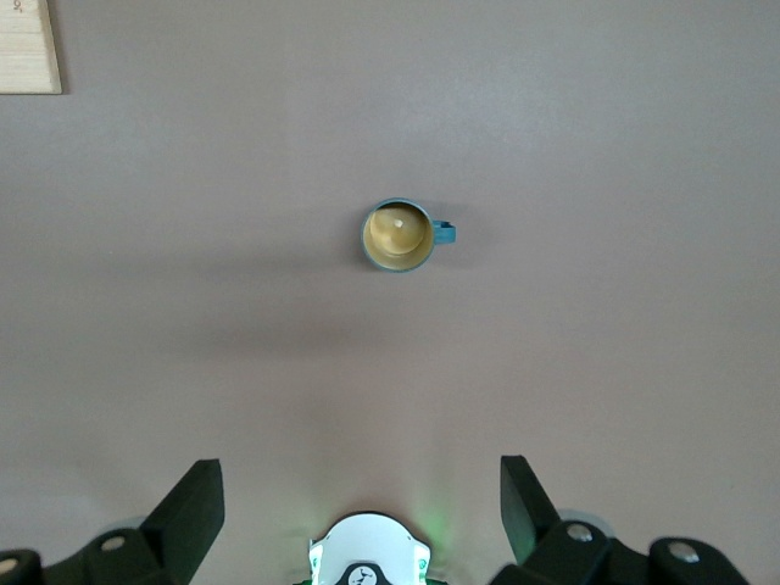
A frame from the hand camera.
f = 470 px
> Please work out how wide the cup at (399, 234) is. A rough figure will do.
Something like 92 millimetres.
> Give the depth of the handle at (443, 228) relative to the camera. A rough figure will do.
Maybe 577 millimetres.
